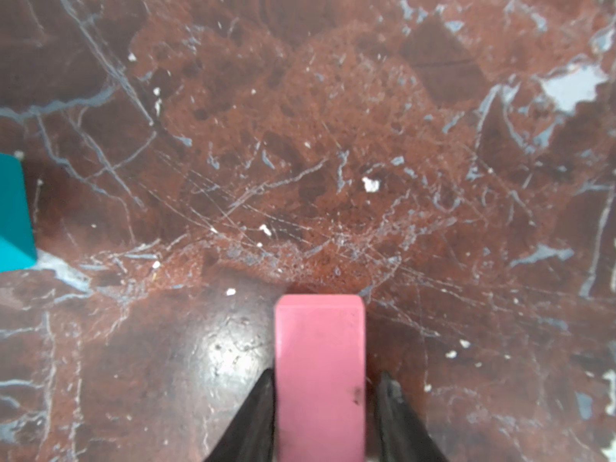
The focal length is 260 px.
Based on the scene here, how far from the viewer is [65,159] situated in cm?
10.8

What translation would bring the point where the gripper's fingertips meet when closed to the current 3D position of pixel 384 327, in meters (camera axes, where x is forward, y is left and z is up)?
(0.002, -0.024, 0.017)

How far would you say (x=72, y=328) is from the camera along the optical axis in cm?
10.8

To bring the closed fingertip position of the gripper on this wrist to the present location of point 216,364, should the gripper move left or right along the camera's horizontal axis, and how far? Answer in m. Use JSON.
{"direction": "left", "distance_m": 0.039}

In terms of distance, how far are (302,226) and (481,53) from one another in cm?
8.7

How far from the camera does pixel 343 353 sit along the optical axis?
0.08m

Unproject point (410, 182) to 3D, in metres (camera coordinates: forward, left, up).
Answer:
(0.094, -0.038, 0.017)

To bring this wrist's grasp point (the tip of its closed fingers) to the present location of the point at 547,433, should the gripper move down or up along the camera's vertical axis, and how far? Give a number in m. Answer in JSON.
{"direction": "down", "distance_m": 0.018}

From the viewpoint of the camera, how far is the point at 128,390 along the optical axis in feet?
0.35

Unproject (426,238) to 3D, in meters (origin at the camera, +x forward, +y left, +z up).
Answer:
(0.094, -0.044, -0.003)

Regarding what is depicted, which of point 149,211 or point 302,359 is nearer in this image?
point 302,359

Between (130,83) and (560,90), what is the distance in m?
0.16

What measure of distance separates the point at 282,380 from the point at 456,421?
6.7 cm

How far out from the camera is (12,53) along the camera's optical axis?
0.359 ft

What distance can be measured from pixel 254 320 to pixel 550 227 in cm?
11.3

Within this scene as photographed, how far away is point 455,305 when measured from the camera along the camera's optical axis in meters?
0.09

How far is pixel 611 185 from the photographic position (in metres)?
0.09

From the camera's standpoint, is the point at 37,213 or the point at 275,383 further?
the point at 37,213

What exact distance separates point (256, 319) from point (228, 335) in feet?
0.04

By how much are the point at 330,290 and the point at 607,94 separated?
118mm

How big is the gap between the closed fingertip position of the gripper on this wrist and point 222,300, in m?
0.05

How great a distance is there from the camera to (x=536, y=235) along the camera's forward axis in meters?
0.09

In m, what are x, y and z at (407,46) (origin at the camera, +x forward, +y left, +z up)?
(0.094, -0.037, 0.063)

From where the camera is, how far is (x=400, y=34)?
0.09 m

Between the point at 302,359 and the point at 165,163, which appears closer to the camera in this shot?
the point at 302,359
